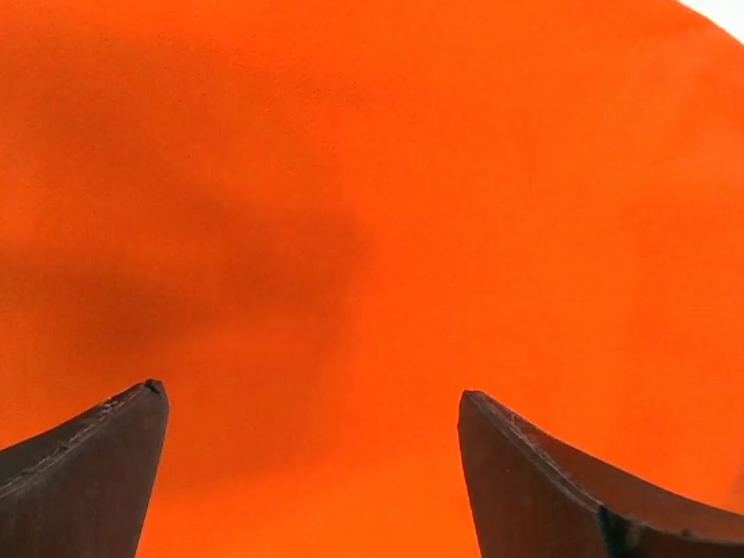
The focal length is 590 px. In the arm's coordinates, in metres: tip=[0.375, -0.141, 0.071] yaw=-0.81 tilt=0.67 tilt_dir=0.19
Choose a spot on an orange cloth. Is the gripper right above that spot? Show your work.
Orange cloth: pixel (342, 210)
Where the gripper would land: (246, 328)
Offset right in the image ~ 0.035 m
Offset up in the image ~ 0.038 m
Image right, in the arm's axes = (cos(yaw), sin(yaw)) = (cos(-0.81), sin(-0.81)) = (0.689, -0.724)
Image up, in the arm's axes = (-sin(yaw), cos(yaw)) = (0.724, 0.689)
Move = offset right * image right + offset up * image up = 0.035 * (0.689, -0.724) + 0.038 * (0.724, 0.689) = (0.052, 0.001) m
New position = tip + move = (0.375, -0.141) + (0.052, 0.001) = (0.427, -0.140) m
Distance to move = sqrt(0.052**2 + 0.001**2) = 0.052 m
Lined up (within 0.02 m)? 0.052 >= 0.02, so no
